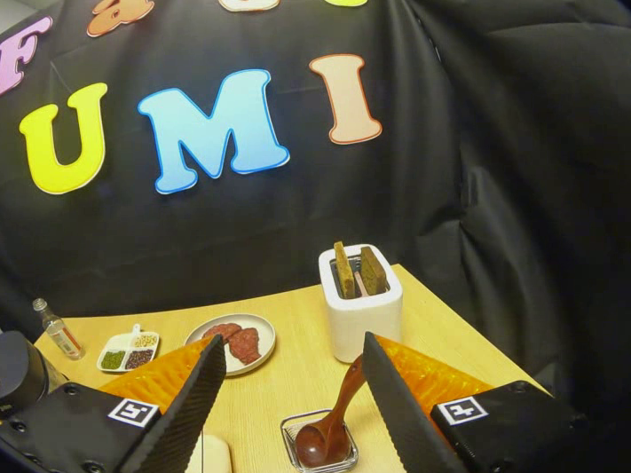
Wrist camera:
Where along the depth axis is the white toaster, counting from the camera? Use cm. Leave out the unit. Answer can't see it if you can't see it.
43.0
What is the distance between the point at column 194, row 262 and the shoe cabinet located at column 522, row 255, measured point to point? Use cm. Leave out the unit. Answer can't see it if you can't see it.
can't see it
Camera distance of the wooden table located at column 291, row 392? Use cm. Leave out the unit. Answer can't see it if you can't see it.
44.1
